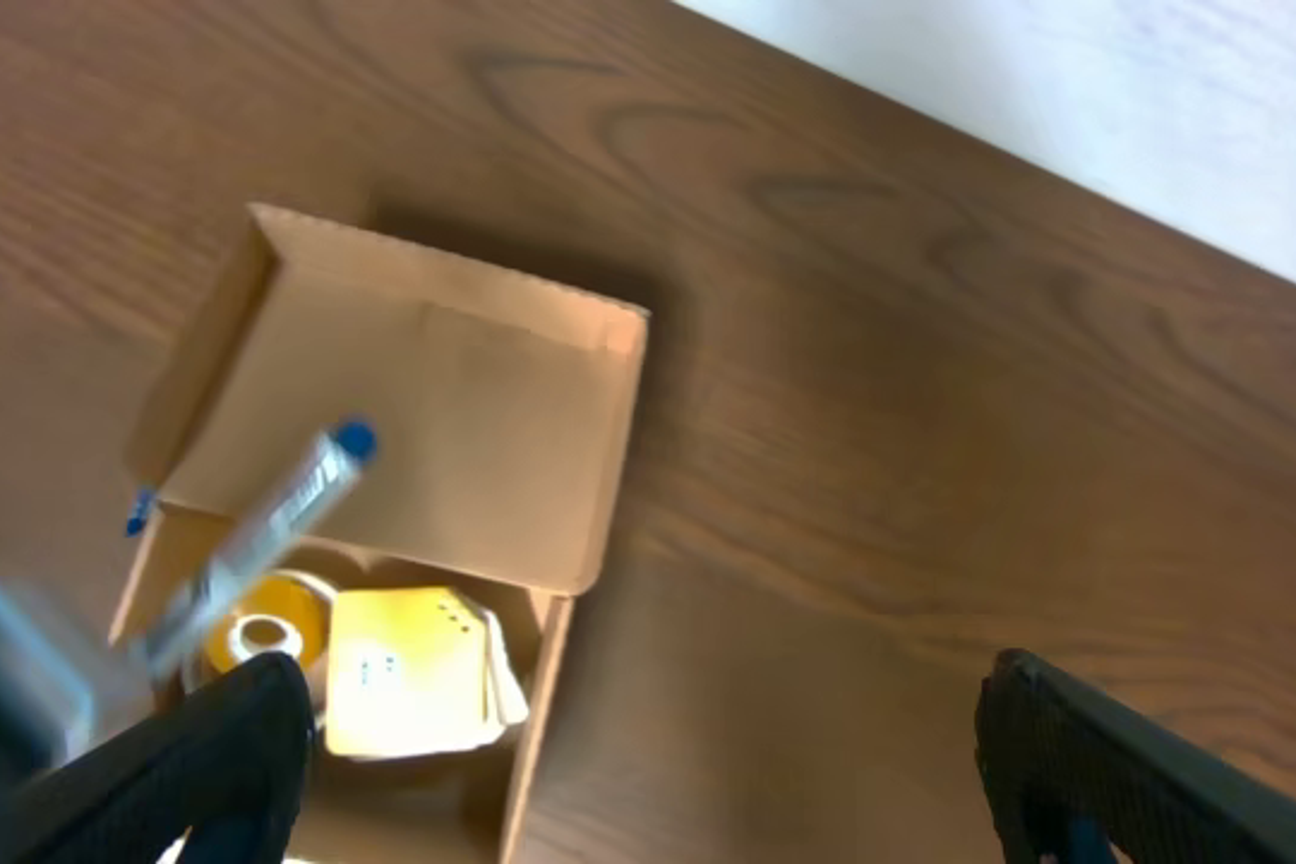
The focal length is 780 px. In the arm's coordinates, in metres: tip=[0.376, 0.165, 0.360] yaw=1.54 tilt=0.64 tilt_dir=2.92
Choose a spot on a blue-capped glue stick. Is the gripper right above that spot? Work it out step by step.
Blue-capped glue stick: at (322, 481)
Spot straight below the gripper: (555, 621)
Offset right in the picture: about -0.082 m
Offset up in the picture: about 0.049 m
Picture right, in the arm's axes = (cos(yaw), sin(yaw)) = (cos(1.54), sin(1.54)) = (0.031, 1.000)
Picture up, in the arm's axes = (-sin(yaw), cos(yaw)) = (-1.000, 0.031)
Move = offset right * picture right + offset up * picture up = -0.082 * (0.031, 1.000) + 0.049 * (-1.000, 0.031) = (-0.052, -0.080) m
Goal = tip + move = (0.376, 0.165) + (-0.052, -0.080) = (0.324, 0.085) m
Length of the move = sqrt((-0.052)^2 + (-0.080)^2) = 0.095 m
Lined up (within 0.02 m)? 0.095 >= 0.02, so no
